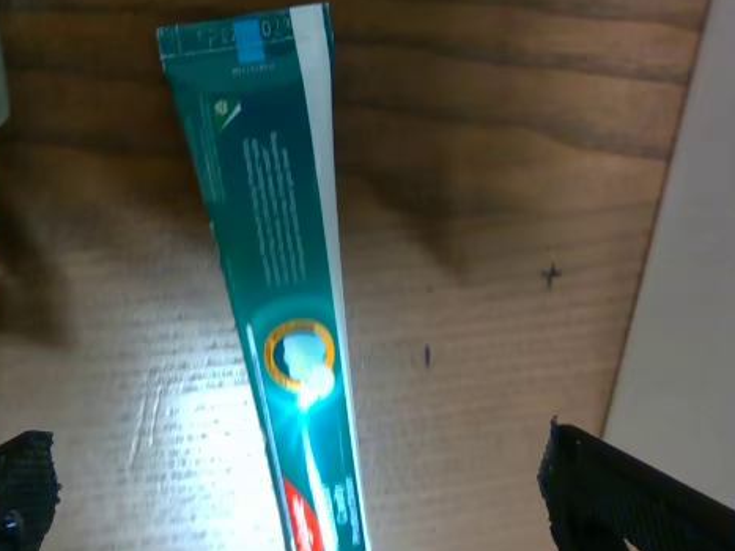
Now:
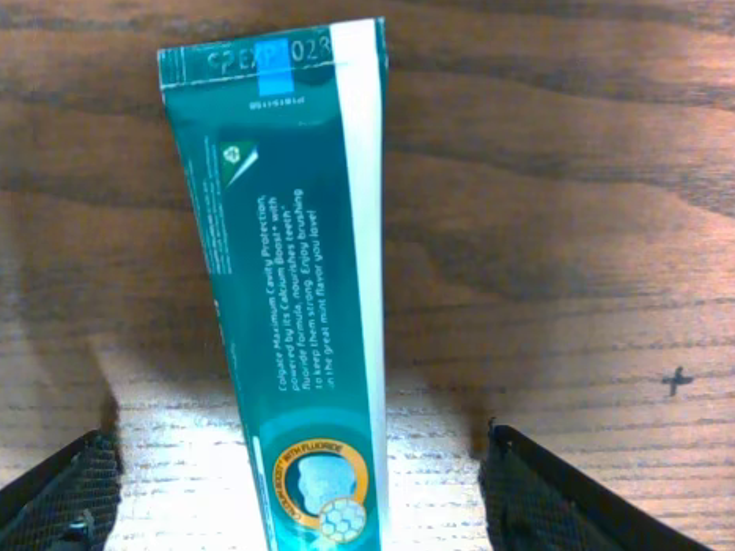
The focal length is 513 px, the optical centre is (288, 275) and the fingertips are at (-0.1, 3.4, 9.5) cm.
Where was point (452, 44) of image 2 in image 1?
[379, 24]
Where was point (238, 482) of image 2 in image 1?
[229, 377]
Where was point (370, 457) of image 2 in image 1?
[335, 332]
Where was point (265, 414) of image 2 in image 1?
[255, 305]
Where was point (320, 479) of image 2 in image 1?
[299, 352]
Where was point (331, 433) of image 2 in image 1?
[306, 314]
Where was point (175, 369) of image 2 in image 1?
[176, 288]
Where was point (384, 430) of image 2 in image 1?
[344, 312]
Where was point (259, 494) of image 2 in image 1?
[250, 373]
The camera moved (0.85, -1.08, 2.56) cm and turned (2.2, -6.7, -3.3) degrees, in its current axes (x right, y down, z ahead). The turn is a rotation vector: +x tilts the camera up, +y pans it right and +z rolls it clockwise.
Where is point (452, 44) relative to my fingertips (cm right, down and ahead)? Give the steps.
Same point in image 1: (379, 24)
Lens distortion: small
With the camera's turn undone = (379, 24) rotated by (-2.2, 6.7, 3.3) degrees = (454, 48)
Disparity in y = 48 − 44 = 4 px, too small to triangulate
Estimated depth ≈ 7.9 cm
Right of the camera = (x − centre x) × depth / focal length = (452 − 288) × 7.9 / 513 = 2.5 cm
Down from the camera = (y − centre y) × depth / focal length = (44 − 275) × 7.9 / 513 = -3.6 cm
Offset = (right, down, depth) − fingertips = (2.5, -3.6, 7.9) − (-0.1, 3.4, 9.5) = (2.6, -7.0, -1.6) cm
Would closing now pinch that exact spot? no
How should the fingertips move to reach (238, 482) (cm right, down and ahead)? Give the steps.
Same point in image 1: (229, 377)
Lens distortion: small
With the camera's turn undone = (229, 377) rotated by (-2.2, 6.7, 3.3) degrees = (283, 395)
Disparity in y = 395 − 482 = -87 px
Pixels from centre = 395 − 275 = 120 px
Depth = (focal length × move down − pixels from centre × move ahead) / disparity = (513 × (-1.08) − 120 × 2.56) / (-87) = (-554.04 − 307.2) / (-87) = -861.24 / (-87) = 9.9 cm
Right of the camera = (x − centre x) × depth / focal length = (238 − 288) × 9.9 / 513 = -1.0 cm
Down from the camera = (y − centre y) × depth / focal length = (482 − 275) × 9.9 / 513 = 4.0 cm
Offset = (right, down, depth) − fingertips = (-1.0, 4.0, 9.9) − (-0.1, 3.4, 9.5) = (-0.9, 0.6, 0.4) cm
Would closing now pinch that exact spot? yes
